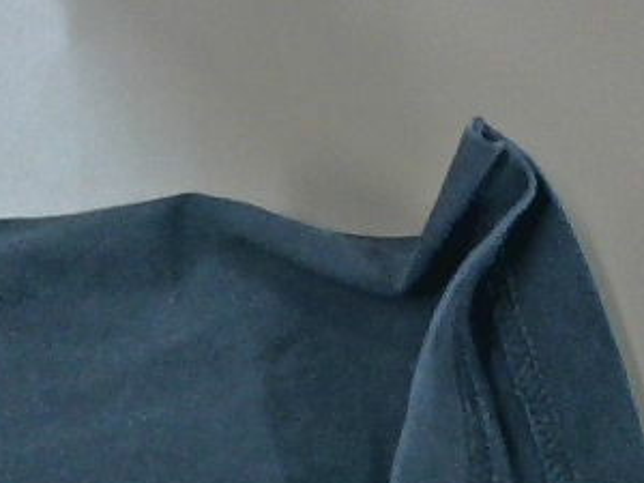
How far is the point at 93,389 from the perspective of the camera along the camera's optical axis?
0.217m

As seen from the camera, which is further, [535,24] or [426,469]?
[535,24]

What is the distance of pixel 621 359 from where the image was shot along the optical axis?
0.216 metres

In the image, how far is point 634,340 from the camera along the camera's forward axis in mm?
220

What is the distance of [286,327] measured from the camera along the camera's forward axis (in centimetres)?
22.6

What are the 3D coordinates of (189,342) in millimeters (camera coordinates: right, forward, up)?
(-30, 224, -23)

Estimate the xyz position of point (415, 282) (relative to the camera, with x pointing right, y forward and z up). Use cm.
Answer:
(2.2, 23.0, -1.0)

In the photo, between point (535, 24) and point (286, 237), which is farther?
point (535, 24)

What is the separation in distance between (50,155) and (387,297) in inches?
3.53

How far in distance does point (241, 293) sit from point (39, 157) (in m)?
0.062

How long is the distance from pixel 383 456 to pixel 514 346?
0.126 ft

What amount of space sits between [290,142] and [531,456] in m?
0.101

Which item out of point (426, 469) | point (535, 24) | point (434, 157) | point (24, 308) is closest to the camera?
point (426, 469)

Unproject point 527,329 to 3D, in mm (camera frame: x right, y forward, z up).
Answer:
(46, 219, -20)

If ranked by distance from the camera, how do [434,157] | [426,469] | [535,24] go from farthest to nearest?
[535,24]
[434,157]
[426,469]

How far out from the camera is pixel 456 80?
271 mm

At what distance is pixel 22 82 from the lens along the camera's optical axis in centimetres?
26.3

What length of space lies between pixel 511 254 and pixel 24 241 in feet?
0.368

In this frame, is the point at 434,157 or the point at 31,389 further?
the point at 434,157

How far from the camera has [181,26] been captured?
0.280 metres

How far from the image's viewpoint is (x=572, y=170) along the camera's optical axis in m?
0.251

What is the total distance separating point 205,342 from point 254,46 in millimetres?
93

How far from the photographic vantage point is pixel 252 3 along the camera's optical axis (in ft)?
0.942
